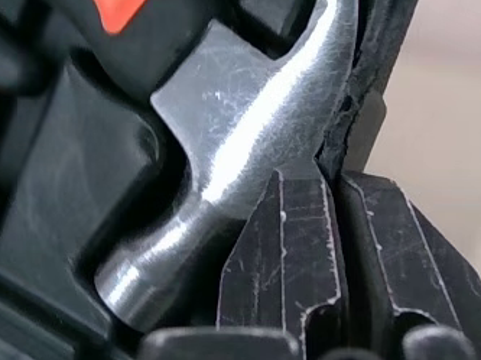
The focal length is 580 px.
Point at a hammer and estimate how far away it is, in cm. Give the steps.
Pixel: (253, 133)
Opposite edges: (191, 54), (318, 146)
Size in pixels = √((318 − 191)² + (146 − 54)²) = 157 px
Physical size ≈ 3.1 cm
Depth = focal length × physical size ÷ size in pixels = 580 × 3.1 ÷ 157 = 11.5 cm
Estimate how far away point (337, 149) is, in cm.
11.0
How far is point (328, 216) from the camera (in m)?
0.083
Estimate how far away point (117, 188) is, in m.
0.117
